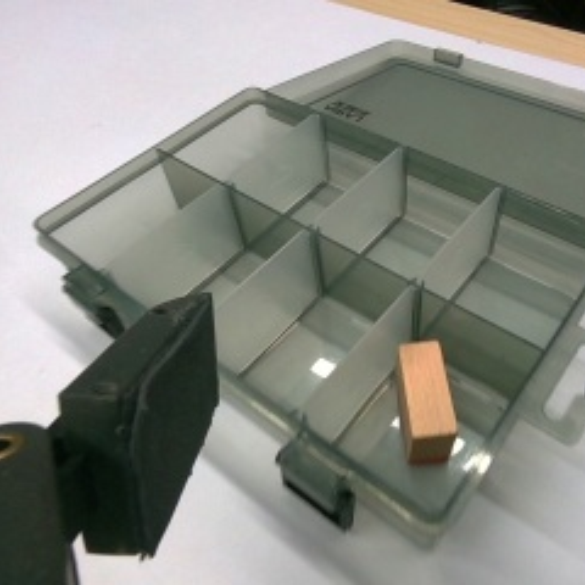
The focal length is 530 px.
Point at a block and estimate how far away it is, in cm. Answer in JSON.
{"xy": [403, 359], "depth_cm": 18.4}
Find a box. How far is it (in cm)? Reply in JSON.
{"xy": [244, 244], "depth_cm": 25.1}
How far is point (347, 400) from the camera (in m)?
0.181
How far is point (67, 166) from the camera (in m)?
0.308
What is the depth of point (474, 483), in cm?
14.5
